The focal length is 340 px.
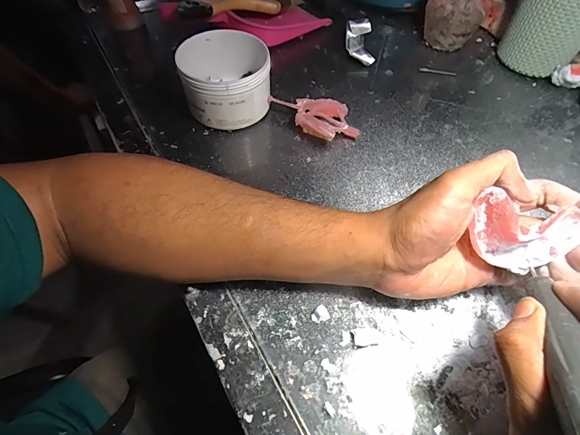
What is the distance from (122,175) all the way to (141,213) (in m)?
0.03

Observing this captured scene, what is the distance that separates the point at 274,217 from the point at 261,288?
7.0cm

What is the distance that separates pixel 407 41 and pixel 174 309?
0.98 m

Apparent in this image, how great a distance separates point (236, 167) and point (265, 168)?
3.0 centimetres

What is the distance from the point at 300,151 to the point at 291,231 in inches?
5.82

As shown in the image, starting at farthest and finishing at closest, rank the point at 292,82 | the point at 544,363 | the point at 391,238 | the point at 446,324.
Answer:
1. the point at 292,82
2. the point at 446,324
3. the point at 391,238
4. the point at 544,363

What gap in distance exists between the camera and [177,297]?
1086mm

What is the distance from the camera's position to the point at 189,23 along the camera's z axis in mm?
413

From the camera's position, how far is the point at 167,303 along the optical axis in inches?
42.57

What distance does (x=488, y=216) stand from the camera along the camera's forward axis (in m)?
0.22

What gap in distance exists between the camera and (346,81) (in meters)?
0.42

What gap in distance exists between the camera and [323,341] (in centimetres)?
24.8

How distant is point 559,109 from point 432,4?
0.673 ft

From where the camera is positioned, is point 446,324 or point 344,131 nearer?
point 446,324

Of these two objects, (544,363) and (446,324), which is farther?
(446,324)

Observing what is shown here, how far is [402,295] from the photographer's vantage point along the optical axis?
23.6 cm

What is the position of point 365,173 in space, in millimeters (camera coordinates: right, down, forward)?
(75, -44, 336)

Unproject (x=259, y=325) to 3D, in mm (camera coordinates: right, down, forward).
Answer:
(-23, 81, 255)

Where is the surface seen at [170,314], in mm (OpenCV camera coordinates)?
(-377, 307, 1089)

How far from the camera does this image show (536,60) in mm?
411

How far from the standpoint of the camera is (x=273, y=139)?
14.31 inches

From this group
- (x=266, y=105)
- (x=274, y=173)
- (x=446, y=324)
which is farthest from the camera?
(x=266, y=105)

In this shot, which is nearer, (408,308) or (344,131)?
(408,308)
